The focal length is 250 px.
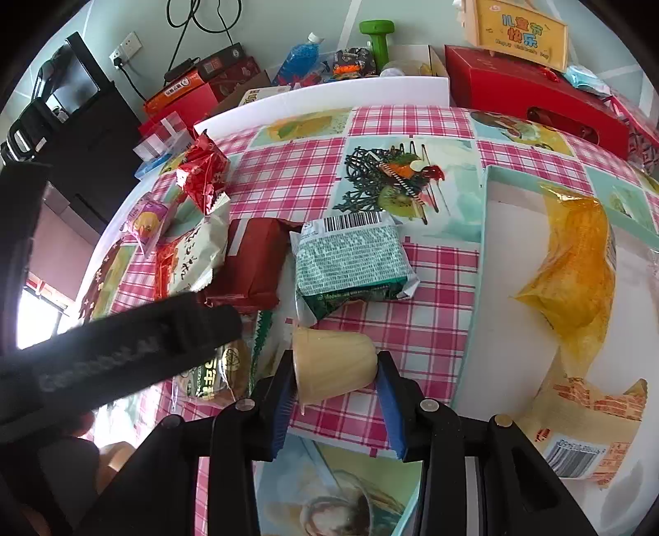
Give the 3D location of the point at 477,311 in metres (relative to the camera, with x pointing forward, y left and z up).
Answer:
(0.124, -0.080, -0.011)

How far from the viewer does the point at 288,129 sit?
0.824 feet

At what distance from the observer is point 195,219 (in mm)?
233

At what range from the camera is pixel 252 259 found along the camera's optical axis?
5.97 inches

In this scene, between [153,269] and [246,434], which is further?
[153,269]

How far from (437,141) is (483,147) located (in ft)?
0.145

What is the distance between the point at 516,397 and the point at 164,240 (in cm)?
33.3

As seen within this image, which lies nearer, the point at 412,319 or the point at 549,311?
the point at 549,311

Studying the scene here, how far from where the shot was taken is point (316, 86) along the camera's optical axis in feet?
0.827

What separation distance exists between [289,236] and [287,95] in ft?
0.837

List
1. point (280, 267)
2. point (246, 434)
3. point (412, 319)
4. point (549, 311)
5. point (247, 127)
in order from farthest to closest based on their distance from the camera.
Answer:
point (247, 127) > point (280, 267) > point (412, 319) > point (549, 311) > point (246, 434)

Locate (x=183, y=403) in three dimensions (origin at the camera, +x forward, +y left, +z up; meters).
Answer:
(0.145, 0.107, -0.080)

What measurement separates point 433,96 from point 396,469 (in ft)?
1.189

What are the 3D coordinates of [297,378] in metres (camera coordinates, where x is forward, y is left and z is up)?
(0.104, 0.015, -0.038)

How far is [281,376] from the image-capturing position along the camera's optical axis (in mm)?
95

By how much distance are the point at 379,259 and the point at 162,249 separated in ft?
0.655

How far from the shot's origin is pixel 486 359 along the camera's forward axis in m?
0.112

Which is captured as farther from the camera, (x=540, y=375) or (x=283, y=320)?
(x=283, y=320)

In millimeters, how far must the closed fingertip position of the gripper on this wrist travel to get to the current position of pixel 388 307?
43

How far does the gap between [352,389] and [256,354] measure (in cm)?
6.6

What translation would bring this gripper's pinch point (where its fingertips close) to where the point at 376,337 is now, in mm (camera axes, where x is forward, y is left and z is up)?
(8, -22, 11)

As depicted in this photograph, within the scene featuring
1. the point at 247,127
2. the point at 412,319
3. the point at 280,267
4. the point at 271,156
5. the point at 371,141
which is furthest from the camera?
the point at 247,127

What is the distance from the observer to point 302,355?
0.356ft

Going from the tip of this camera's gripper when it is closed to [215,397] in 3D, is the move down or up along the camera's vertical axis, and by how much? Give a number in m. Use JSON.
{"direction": "down", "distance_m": 0.024}

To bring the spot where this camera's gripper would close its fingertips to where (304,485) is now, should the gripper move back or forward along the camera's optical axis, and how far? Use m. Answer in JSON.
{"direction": "back", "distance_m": 0.021}

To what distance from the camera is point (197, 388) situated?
12.5 centimetres

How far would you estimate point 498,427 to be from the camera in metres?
0.061
